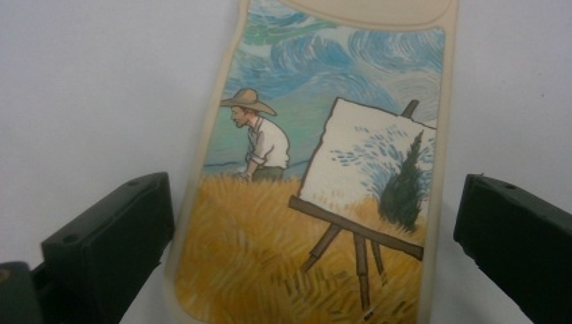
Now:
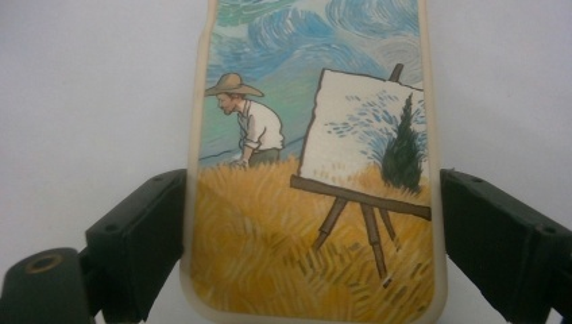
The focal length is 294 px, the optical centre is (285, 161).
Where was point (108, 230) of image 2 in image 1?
on the gripper
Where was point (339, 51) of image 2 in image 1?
moved
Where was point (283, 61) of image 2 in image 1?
moved
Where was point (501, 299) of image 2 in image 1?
on the gripper
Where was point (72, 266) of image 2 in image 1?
on the gripper
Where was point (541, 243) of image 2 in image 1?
on the gripper
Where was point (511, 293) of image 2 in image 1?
on the gripper
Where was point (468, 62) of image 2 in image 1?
[504, 49]
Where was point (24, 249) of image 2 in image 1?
out of view
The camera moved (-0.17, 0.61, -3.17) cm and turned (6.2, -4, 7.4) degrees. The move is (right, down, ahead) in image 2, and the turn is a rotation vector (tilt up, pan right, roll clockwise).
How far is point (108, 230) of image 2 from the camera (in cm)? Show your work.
In image 1: it moves with the camera, so can't triangulate
Depth ≈ 5.7 cm
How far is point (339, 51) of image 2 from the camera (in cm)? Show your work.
In image 1: it moved, so can't triangulate
Depth ≈ 8.7 cm
